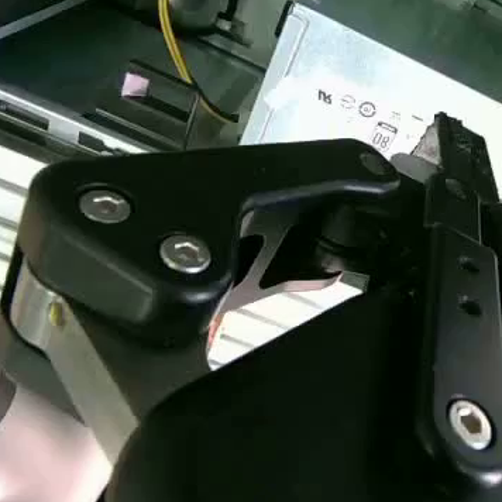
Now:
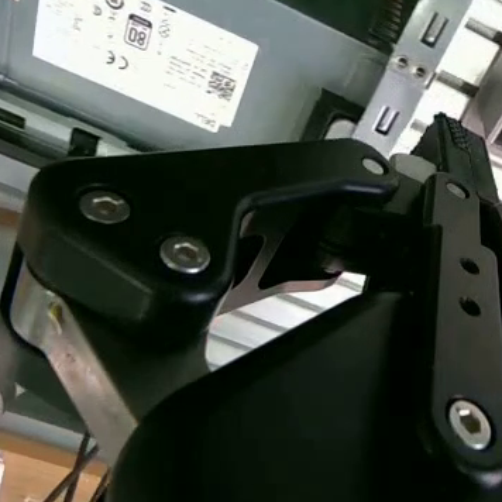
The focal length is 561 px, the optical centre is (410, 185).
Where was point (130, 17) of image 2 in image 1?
[378, 124]
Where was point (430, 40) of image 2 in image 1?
out of view
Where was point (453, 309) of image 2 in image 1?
on the gripper
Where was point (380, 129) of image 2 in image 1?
out of view
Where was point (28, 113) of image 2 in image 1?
hidden
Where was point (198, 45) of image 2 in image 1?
hidden
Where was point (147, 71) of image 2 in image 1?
hidden
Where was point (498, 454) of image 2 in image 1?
on the gripper
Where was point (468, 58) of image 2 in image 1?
out of view
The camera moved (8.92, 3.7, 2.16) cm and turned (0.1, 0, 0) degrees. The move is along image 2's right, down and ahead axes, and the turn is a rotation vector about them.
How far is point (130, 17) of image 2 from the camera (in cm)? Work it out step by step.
Match in image 1: (378, 124)
Lens distortion: small
With the camera's turn undone = (378, 124) rotated by (-0.1, 0, 0) degrees = (378, 125)
Parallax in x = 378 - 130 = 248 px
Pixels from centre = 378 - 410 = -32 px
Depth = (focal length * move right - pixels from centre * move ahead) / parallax = (561 * 8.92 - (-32) * 2.16) / 248 = (5004.12 - (-69.12)) / 248 = 5073.24 / 248 = 20.5 cm
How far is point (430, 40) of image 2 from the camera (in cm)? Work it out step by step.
Match in image 1: out of view, so can't triangulate
Depth by eye ≈ 18.8 cm
